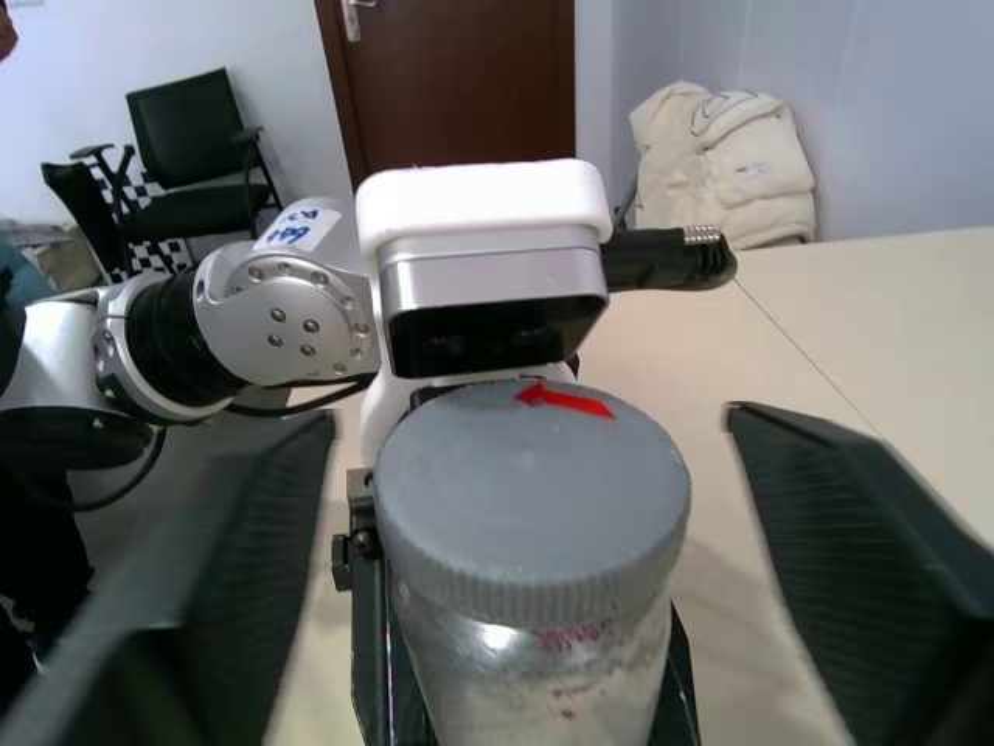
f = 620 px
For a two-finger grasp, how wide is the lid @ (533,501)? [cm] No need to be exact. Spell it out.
four centimetres

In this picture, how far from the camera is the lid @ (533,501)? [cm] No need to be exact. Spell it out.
eight centimetres

